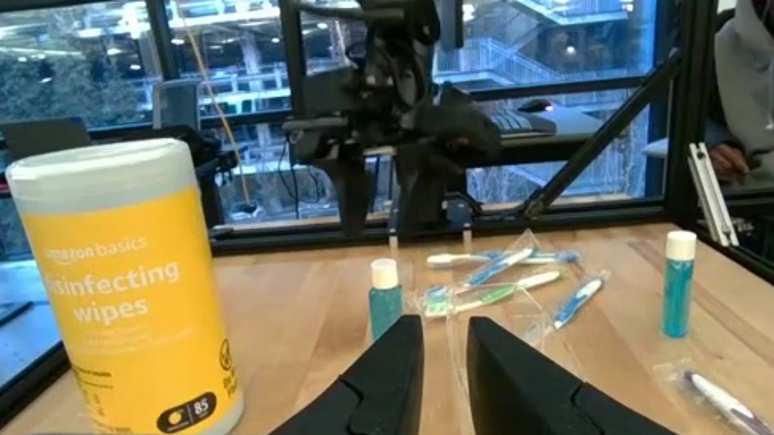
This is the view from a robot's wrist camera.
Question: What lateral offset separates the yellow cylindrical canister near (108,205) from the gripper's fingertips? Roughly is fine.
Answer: Roughly 18cm left.

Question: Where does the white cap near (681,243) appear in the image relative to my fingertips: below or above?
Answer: The white cap near (681,243) appears above the fingertips in the image.

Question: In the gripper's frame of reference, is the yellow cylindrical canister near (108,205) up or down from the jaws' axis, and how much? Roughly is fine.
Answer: Shift 2cm down.

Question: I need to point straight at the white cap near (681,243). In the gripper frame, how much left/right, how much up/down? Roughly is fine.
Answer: Move 23cm right and 9cm down.

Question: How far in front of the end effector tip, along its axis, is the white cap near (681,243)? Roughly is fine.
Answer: 31cm from the fingertips.

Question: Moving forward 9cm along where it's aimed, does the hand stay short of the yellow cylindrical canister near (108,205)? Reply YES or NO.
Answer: YES

